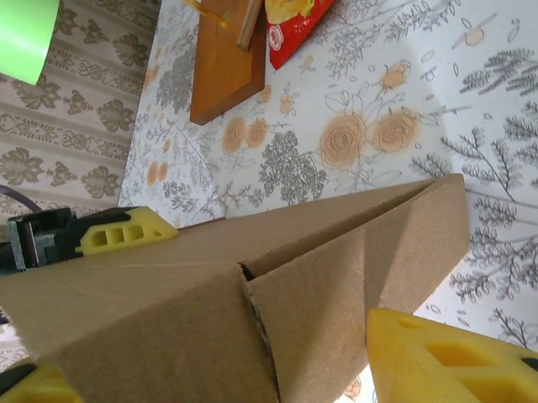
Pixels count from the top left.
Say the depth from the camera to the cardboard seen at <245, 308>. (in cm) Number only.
6.8
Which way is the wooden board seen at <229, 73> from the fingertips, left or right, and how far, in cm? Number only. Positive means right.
-4.3
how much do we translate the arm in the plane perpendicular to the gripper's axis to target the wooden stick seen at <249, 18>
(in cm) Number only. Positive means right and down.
-2.0, -9.8
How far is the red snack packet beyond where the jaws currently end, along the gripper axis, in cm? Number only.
25.7
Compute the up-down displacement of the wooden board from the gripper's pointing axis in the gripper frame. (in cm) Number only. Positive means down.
-4.8
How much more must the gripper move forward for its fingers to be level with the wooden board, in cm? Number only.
30.0
